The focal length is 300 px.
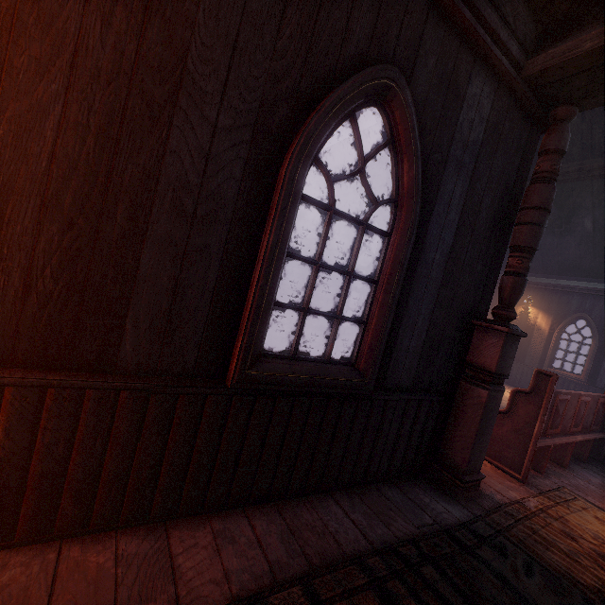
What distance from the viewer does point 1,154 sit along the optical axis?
1215 mm

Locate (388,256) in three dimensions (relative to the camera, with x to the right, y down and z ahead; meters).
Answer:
(0.66, -0.35, 2.34)

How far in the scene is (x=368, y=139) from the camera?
4.55 metres

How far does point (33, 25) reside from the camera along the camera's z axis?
120 centimetres

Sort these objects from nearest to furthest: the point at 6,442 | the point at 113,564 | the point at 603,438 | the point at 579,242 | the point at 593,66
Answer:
the point at 6,442 < the point at 113,564 < the point at 593,66 < the point at 603,438 < the point at 579,242

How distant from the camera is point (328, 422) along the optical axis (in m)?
2.31

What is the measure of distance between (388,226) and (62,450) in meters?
2.43

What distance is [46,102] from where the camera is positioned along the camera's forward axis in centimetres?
125

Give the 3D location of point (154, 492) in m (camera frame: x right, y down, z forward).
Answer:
(-0.85, 1.09, 1.73)

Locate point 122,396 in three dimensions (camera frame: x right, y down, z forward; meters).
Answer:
(-0.93, 0.48, 1.56)

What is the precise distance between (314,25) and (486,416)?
3.33 meters

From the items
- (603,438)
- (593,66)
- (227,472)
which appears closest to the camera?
(227,472)

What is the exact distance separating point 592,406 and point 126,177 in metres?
6.36

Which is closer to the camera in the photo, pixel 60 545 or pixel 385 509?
pixel 60 545

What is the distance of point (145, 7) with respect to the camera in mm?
1359

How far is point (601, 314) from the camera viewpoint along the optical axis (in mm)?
9750

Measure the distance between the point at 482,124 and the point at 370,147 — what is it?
2346mm

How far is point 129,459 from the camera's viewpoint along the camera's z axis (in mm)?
1629

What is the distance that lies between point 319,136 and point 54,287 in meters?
1.60

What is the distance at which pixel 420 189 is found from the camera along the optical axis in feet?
7.55

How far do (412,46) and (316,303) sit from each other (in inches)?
160

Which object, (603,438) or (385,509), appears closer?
(385,509)
